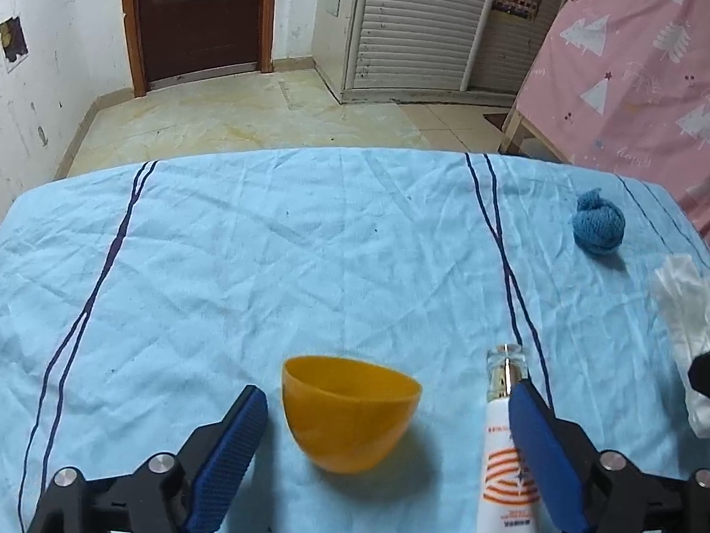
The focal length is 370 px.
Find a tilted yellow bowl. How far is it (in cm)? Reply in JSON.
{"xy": [348, 412], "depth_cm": 8.9}
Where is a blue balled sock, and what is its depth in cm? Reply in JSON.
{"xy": [598, 225], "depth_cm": 19.0}
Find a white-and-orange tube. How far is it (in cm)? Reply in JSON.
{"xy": [506, 484], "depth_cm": 10.7}
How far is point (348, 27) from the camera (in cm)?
140.4
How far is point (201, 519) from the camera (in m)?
0.060
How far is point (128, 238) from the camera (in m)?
0.150
